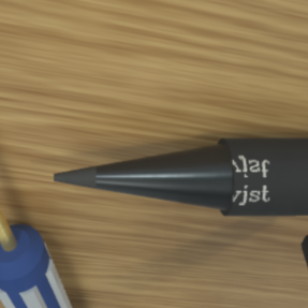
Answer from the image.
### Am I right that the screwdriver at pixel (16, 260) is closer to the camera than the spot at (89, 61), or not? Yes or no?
No.

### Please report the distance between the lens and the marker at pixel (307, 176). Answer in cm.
9.6 centimetres.

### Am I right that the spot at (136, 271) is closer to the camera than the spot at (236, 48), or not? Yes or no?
No.

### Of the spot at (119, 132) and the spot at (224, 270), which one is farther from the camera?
The spot at (224, 270).

